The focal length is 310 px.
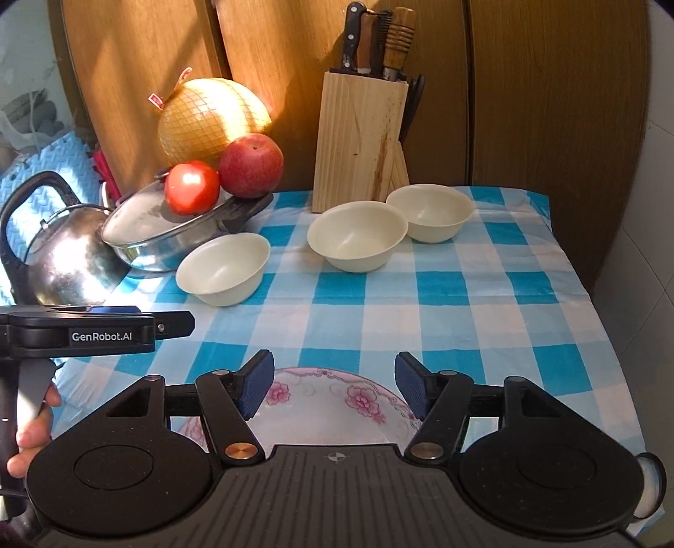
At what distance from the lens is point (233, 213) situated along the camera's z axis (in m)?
0.381

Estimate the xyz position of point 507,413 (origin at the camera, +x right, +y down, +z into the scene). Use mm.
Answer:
(43, 32, 66)

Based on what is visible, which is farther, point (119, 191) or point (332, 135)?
point (119, 191)

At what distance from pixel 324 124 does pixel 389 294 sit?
0.243 metres

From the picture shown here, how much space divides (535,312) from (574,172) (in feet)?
1.122

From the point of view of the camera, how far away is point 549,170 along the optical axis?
16.79 inches

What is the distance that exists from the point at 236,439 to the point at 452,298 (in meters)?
0.291

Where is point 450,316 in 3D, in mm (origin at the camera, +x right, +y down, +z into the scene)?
(114, 31, 297)

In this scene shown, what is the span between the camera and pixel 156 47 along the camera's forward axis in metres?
0.369

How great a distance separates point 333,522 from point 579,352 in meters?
0.311

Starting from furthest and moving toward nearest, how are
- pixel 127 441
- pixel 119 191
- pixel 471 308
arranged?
pixel 119 191 → pixel 471 308 → pixel 127 441

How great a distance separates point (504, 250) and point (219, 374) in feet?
1.239

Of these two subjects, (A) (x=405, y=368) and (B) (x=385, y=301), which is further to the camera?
(B) (x=385, y=301)

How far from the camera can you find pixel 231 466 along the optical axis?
0.174 ft

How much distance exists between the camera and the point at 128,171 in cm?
56.2

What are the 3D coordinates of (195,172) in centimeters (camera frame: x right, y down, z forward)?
(-15.9, -12.9, 31.6)

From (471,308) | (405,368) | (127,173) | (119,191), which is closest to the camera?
(405,368)

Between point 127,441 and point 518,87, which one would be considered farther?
point 518,87

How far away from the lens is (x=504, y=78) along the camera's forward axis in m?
0.344

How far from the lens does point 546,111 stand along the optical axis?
1.185ft

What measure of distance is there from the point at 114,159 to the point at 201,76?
1.012ft

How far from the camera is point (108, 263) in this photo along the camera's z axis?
42.0 centimetres

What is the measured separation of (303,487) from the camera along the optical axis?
0.047 m
